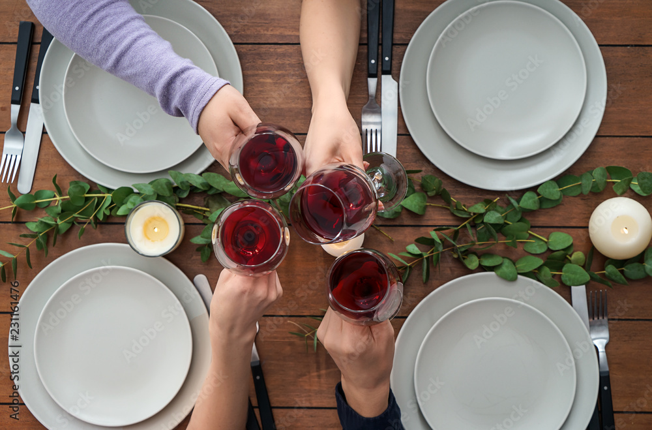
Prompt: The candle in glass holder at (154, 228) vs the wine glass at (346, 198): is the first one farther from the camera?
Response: yes

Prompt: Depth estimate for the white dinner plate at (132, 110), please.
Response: Roughly 70.2 cm.

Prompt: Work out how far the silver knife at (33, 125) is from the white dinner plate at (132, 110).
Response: Around 14.2 cm.

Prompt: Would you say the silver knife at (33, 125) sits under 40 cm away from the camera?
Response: no

